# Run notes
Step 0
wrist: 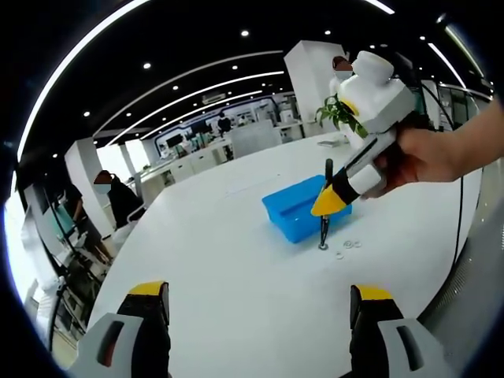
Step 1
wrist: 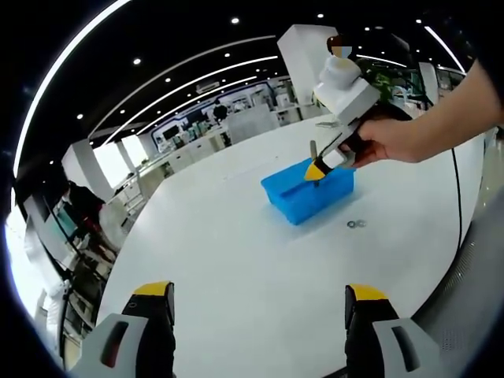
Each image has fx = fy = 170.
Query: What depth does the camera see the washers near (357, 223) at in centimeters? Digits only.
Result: 24.6
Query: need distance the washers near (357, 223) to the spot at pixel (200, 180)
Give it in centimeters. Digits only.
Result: 62.6
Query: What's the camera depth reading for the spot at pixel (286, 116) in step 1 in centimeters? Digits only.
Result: 375.2
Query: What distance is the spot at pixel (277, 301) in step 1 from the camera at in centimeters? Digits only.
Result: 19.2
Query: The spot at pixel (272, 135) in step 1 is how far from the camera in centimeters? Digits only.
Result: 93.3
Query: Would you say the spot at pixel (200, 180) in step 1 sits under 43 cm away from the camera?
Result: No.
